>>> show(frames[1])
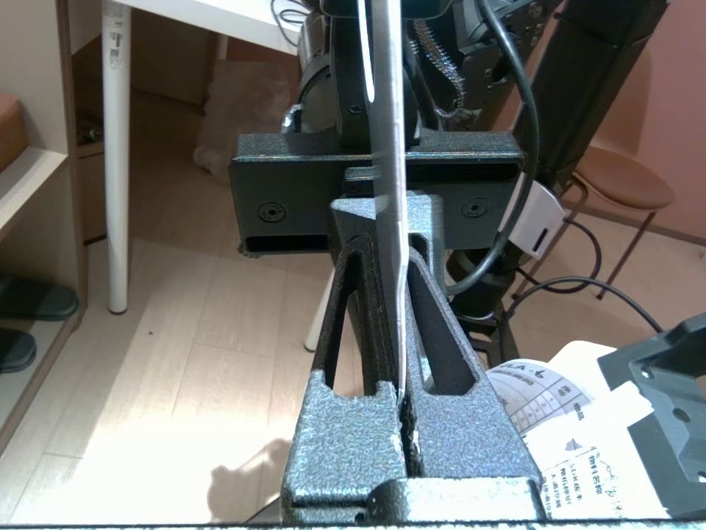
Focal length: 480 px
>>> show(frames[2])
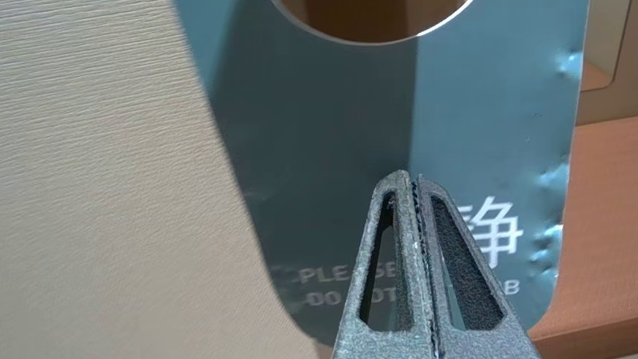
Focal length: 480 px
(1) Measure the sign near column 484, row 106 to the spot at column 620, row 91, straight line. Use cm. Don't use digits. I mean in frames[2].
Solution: ninety-four centimetres
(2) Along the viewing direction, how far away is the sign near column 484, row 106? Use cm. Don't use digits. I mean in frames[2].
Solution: eleven centimetres
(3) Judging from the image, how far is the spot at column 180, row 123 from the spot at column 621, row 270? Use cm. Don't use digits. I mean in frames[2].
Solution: sixty-two centimetres
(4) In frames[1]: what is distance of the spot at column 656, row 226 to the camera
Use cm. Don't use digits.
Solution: two hundred twenty-five centimetres
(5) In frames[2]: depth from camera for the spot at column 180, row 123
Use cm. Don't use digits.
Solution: eighteen centimetres
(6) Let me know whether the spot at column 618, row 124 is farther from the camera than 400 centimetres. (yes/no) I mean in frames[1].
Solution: no
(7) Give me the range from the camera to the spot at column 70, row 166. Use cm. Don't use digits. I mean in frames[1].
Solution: eighty-one centimetres
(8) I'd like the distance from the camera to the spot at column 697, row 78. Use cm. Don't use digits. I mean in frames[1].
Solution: one hundred seventy-four centimetres
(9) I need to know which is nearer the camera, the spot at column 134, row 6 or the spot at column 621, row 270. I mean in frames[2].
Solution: the spot at column 134, row 6
